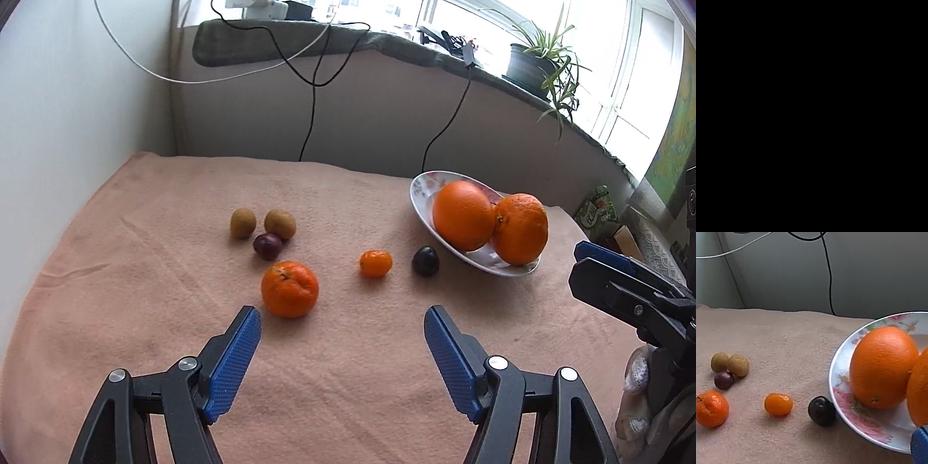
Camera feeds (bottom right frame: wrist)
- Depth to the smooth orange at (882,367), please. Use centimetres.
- ~20.1 centimetres
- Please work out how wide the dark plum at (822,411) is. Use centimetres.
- ~3.0 centimetres
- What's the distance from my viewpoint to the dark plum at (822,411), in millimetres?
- ~234 millimetres
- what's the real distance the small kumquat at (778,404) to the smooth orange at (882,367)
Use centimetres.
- ~11.0 centimetres
